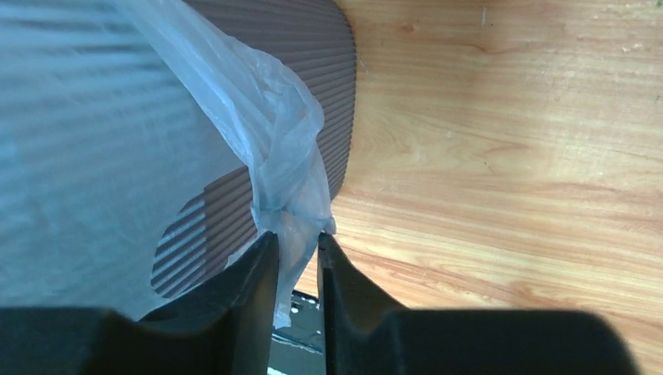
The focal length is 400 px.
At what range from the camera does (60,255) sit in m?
0.102

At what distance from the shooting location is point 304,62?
0.234 m

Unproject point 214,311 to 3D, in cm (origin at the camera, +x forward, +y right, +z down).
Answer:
(7.4, -2.2, 2.4)

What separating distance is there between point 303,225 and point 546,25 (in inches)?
8.33

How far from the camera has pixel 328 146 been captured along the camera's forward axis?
11.20 inches

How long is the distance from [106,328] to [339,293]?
0.198ft

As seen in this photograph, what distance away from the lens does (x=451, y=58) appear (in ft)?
0.933

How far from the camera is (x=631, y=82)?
0.248 meters

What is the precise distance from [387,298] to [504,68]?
0.782 ft

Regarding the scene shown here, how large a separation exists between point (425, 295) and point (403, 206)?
87mm

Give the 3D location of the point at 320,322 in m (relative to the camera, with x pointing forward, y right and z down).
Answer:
(0.422, -0.012, 0.144)

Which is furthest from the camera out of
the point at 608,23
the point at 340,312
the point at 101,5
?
the point at 608,23

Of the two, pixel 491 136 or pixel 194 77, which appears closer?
pixel 194 77

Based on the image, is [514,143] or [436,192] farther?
[436,192]

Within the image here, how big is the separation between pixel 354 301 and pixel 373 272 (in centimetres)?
29.8

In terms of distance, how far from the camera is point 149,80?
0.406 feet

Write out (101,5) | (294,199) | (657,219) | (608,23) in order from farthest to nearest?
(657,219) > (608,23) > (294,199) > (101,5)

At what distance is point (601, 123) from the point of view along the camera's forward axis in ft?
0.858

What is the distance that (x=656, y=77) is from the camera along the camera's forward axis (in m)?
0.243

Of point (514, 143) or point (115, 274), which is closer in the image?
point (115, 274)

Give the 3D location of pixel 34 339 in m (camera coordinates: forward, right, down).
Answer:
(0.031, -0.024, 0.012)

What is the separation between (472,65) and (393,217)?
0.444 feet

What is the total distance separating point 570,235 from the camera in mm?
292
